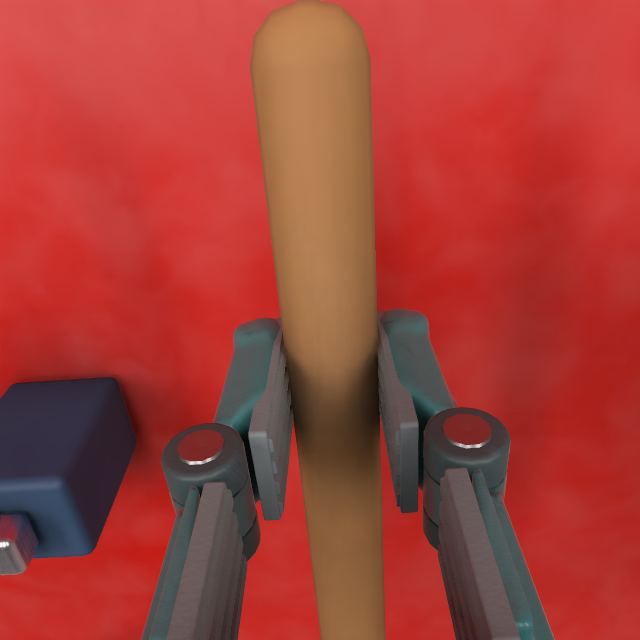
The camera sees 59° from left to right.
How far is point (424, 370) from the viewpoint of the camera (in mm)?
118

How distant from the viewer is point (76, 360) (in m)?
0.298

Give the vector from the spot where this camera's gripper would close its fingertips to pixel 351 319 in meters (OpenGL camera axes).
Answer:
(0.003, 0.016, 0.016)

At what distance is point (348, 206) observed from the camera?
4.22 inches

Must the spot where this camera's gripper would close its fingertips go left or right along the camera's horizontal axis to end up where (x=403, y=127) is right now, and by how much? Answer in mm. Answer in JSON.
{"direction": "right", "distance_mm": 32}

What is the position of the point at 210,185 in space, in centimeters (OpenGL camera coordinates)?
(-4.9, 6.0, -25.1)

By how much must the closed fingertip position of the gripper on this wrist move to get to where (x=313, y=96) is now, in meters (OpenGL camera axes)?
(-0.004, 0.054, 0.039)

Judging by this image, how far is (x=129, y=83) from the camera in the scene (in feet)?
0.754

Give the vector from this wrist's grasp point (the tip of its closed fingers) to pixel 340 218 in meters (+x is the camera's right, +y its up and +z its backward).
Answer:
(0.001, 0.036, 0.027)

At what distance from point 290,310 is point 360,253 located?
0.065ft

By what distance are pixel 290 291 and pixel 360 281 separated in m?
0.015

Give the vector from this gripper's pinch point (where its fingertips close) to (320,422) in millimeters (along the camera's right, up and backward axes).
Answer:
(-3, -8, 2)

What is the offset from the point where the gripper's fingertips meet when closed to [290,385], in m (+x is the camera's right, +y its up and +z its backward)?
(-0.010, 0.000, -0.001)

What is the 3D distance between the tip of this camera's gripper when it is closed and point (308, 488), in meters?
0.031

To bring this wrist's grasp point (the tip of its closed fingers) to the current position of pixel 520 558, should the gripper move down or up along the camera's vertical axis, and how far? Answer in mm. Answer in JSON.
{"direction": "down", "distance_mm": 20}

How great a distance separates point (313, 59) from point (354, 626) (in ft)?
0.518

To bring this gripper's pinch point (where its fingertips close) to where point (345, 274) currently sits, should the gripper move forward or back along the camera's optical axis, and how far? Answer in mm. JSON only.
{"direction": "back", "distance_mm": 21}

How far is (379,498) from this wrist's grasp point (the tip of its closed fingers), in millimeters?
39

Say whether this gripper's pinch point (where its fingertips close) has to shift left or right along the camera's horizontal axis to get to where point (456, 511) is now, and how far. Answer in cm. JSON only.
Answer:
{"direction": "right", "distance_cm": 1.8}

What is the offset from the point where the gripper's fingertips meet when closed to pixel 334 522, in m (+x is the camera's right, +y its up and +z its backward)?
(0.000, -0.037, -0.014)
